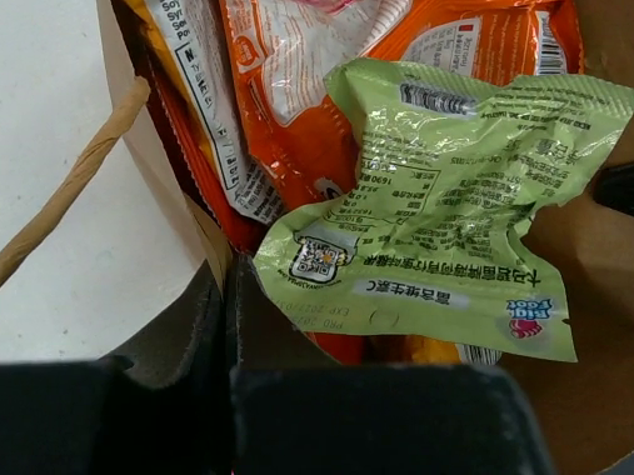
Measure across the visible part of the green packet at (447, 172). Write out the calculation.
Real span: about 7.6 cm
Opposite edges: (429, 336), (459, 75)
Span in the image = sqrt((459 - 429)^2 + (336 - 75)^2) = 263 px
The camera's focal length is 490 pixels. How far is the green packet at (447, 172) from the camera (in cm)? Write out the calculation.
Distance = focal length * real span / span in the image = 490 * 7.6 / 263 = 14.2 cm
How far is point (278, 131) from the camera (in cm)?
16.2
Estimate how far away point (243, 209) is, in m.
0.17
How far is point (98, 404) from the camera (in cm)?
3.3
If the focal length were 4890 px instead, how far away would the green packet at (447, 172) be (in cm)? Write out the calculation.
Distance = focal length * real span / span in the image = 4890 * 7.6 / 263 = 141.3 cm
